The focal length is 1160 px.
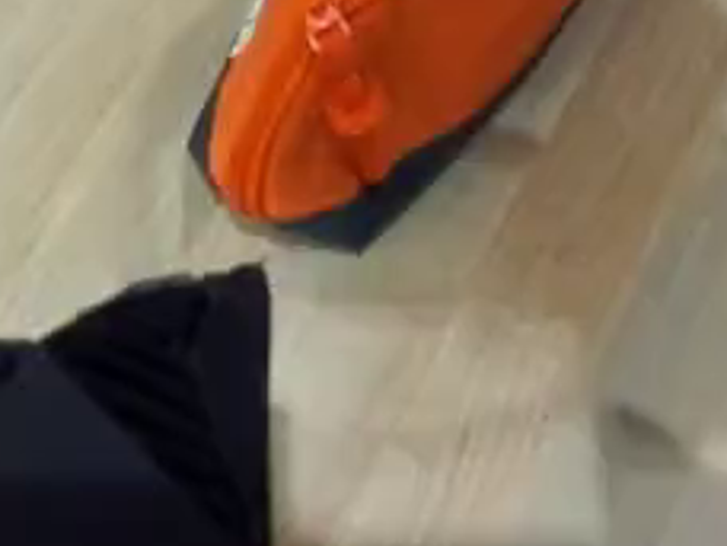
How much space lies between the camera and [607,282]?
409mm

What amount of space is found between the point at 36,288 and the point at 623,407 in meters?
0.20

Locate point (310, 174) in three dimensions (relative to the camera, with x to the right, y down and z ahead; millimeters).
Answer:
(-17, -31, 366)

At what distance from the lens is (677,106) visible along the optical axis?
1.412 feet

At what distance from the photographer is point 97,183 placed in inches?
16.49

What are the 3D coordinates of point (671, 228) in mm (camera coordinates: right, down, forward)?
(107, -16, 416)

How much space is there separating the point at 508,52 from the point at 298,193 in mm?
83

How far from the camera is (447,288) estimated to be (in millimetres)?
408

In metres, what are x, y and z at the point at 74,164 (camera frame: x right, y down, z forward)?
(-0.107, -0.040, 0.421)

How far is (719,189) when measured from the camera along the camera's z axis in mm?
421

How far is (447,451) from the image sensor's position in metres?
0.39

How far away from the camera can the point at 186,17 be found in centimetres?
44.1

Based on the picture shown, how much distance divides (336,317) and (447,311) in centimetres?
3.8

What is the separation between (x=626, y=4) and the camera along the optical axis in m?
0.44

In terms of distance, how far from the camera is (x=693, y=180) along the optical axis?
42.1cm

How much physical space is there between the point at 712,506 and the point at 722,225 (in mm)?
97

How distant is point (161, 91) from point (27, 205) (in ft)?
0.22
